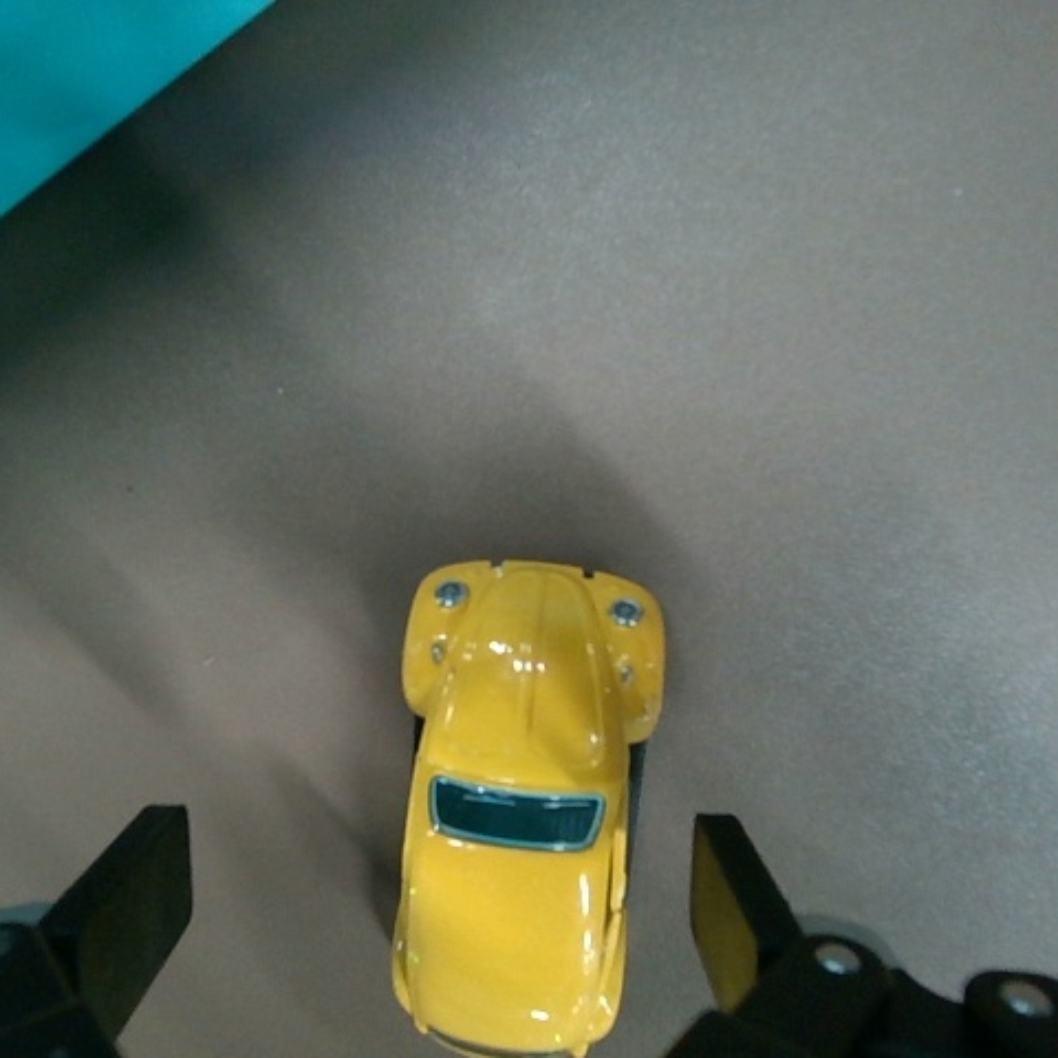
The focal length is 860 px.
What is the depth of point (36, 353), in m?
0.170
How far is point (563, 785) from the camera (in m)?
0.147
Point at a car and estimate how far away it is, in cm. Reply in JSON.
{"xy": [523, 827], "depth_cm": 14.8}
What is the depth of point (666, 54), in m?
0.144
